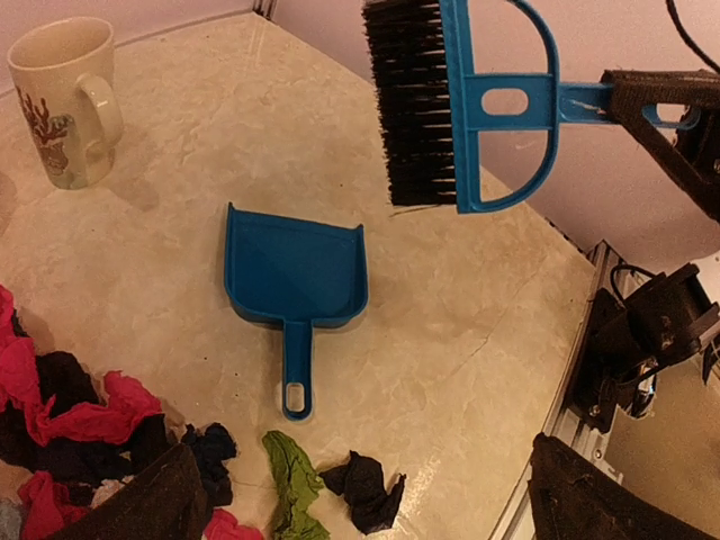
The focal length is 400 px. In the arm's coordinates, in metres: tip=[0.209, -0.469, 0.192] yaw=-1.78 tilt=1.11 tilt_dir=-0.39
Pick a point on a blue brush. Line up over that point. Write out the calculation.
Blue brush: pixel (431, 90)
Going straight down, the gripper lands at: (278, 495)
Gap right in the picture ≈ 0.018 m
Gap up in the picture ≈ 0.132 m
Picture right, in the arm's axes = (cos(yaw), sin(yaw)) = (cos(-1.78), sin(-1.78)) = (-0.208, -0.978)
Picture up, in the arm's axes = (-sin(yaw), cos(yaw)) = (0.978, -0.208)
Move = gap right × picture right + gap up × picture up = 0.018 × (-0.208, -0.978) + 0.132 × (0.978, -0.208) = (0.125, -0.045) m
Goal = tip + move = (0.209, -0.469) + (0.125, -0.045) = (0.334, -0.514) m
Distance to move = √(0.125² + (-0.045)²) = 0.133 m
Lined up already (within 0.02 m)? 0.133 ≥ 0.02, so no
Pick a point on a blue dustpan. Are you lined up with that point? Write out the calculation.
Blue dustpan: pixel (296, 275)
Going straight down, the gripper lands at: (278, 495)
Gap right in the picture ≈ 0.002 m
Gap up in the picture ≈ 0.176 m
Picture right, in the arm's axes = (cos(yaw), sin(yaw)) = (cos(-1.78), sin(-1.78)) = (-0.208, -0.978)
Picture up, in the arm's axes = (-sin(yaw), cos(yaw)) = (0.978, -0.208)
Move = gap right × picture right + gap up × picture up = 0.002 × (-0.208, -0.978) + 0.176 × (0.978, -0.208) = (0.172, -0.039) m
Goal = tip + move = (0.209, -0.469) + (0.172, -0.039) = (0.381, -0.508) m
Distance to move = √(0.172² + (-0.039)²) = 0.176 m
Lined up (within 0.02 m)? 0.176 ≥ 0.02, so no
